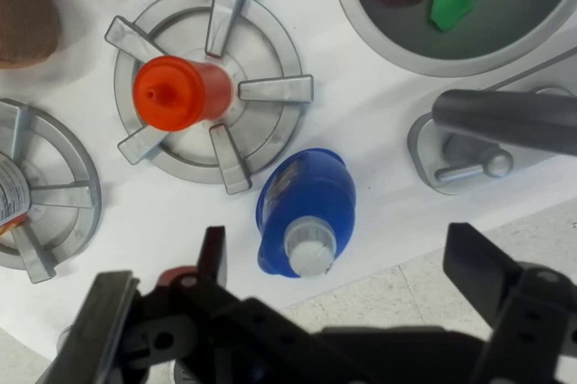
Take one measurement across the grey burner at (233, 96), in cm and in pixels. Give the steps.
Real size ≈ 13.5 cm
Edge pixels: (115, 96), (312, 96)
Size in pixels = 312 − 115 = 197 px
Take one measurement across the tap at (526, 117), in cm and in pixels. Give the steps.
Real size ≈ 1.9 cm
Edge pixels: (522, 146), (530, 92)
Size in pixels = √((530 − 522)² + (146 − 92)²) = 55 px
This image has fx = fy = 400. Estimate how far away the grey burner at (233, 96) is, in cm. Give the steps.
Distance = focal length × real size ÷ size in pixels = 400 × 13.5 ÷ 197 = 27.4 cm
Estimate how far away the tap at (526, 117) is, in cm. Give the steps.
Distance = focal length × real size ÷ size in pixels = 400 × 1.9 ÷ 55 = 13.8 cm
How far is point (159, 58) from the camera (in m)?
0.188
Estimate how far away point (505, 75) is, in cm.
26.7
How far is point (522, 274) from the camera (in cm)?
12.0
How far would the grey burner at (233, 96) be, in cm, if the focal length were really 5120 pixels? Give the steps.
Distance = focal length × real size ÷ size in pixels = 5120 × 13.5 ÷ 197 = 350.9 cm
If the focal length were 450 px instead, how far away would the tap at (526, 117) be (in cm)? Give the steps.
Distance = focal length × real size ÷ size in pixels = 450 × 1.9 ÷ 55 = 15.5 cm
